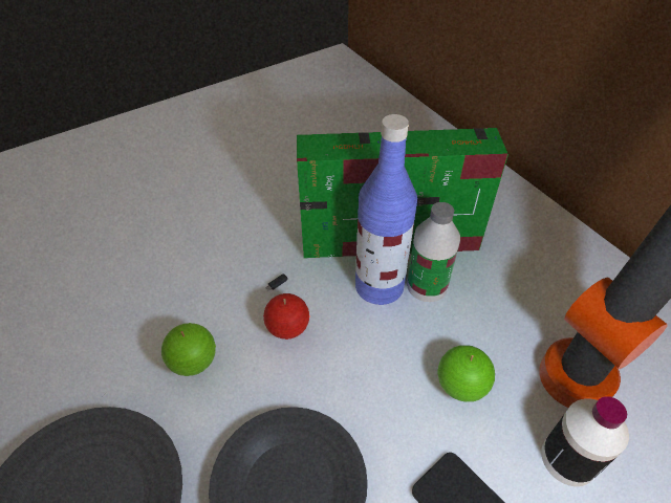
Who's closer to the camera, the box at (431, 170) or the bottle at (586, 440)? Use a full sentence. The nearer to the camera, of the box at (431, 170) and the bottle at (586, 440), is the bottle.
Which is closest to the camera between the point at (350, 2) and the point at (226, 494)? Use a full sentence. Comparing the point at (350, 2) with the point at (226, 494), the nearer to the camera is the point at (226, 494).
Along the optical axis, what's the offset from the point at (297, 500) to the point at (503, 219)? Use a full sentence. The point at (503, 219) is more remote from the camera than the point at (297, 500) by 12.2 inches.
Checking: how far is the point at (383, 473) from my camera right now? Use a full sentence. The point at (383, 473) lies at roughly 25.3 inches from the camera.
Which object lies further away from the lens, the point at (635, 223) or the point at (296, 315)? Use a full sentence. For the point at (635, 223) versus the point at (296, 315), the deeper object is the point at (635, 223).
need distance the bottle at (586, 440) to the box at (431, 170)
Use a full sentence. Measured in 3D, the distance from the bottle at (586, 440) to the box at (431, 170) is 15.1 inches.
